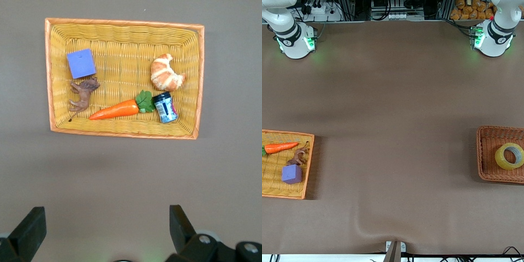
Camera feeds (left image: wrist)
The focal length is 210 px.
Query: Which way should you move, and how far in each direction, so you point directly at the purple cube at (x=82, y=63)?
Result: 3.4in left, 7.4in up
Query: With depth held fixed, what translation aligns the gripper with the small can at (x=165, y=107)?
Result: 5.0in right, 3.0in up
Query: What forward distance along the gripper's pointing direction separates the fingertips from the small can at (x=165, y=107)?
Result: roughly 16.0in
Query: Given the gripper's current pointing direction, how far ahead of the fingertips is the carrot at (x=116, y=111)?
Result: roughly 17.0in
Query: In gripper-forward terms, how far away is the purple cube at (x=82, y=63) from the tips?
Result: roughly 15.5in
